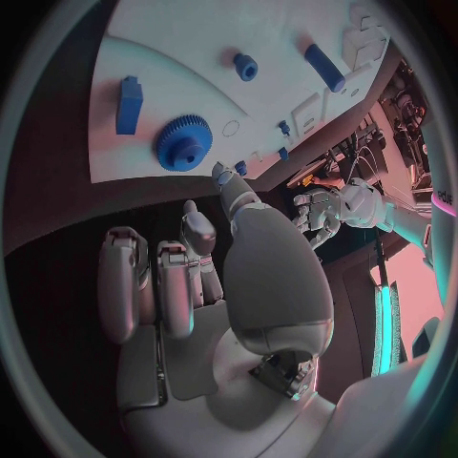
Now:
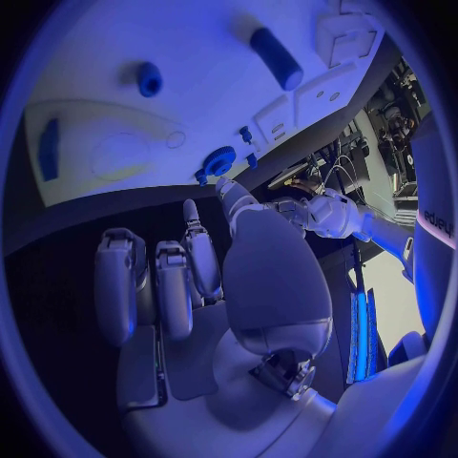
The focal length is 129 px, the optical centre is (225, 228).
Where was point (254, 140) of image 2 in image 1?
[290, 133]
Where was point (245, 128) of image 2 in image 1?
[284, 122]
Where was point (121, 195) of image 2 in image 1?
[166, 183]
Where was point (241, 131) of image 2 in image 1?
[280, 124]
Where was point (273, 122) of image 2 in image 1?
[306, 117]
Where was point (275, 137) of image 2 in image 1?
[305, 131]
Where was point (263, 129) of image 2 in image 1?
[298, 123]
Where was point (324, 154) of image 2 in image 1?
[343, 147]
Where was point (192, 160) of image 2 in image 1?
[237, 151]
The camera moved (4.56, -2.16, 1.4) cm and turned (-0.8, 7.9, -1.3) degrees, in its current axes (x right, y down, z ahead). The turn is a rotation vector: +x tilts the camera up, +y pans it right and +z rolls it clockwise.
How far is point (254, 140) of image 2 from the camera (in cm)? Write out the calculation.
In image 1: (290, 133)
Lens distortion: too large to triangulate
Depth by eye: about 21.3 cm
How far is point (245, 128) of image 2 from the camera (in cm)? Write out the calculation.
In image 1: (284, 122)
Lens distortion: too large to triangulate
Depth by eye: about 16.4 cm
